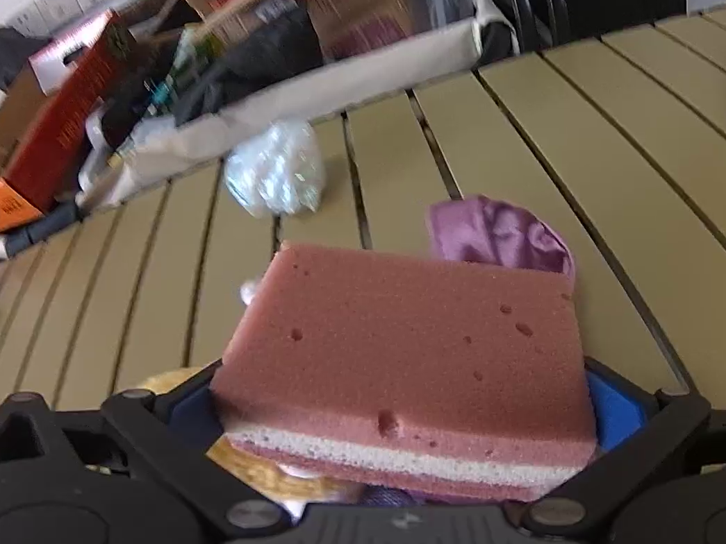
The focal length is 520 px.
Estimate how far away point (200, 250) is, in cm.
35.5
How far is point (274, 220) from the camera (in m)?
0.354
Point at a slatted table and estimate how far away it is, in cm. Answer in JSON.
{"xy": [655, 161], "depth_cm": 28.5}
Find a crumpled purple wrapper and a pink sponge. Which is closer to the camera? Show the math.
Crumpled purple wrapper: at (499, 241), depth ≈ 19.6 cm
Pink sponge: at (405, 355), depth ≈ 12.8 cm
Depths: 12.8 < 19.6
Closer to the camera: pink sponge
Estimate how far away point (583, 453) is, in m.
0.108
